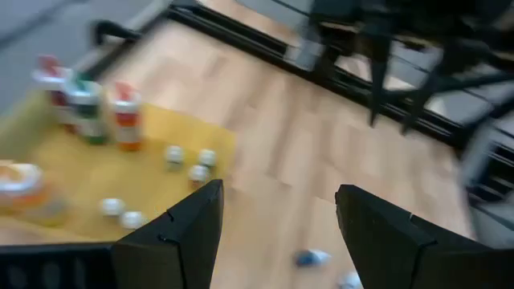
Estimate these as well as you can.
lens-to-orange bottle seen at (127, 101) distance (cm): 31
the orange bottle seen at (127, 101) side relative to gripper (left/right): left
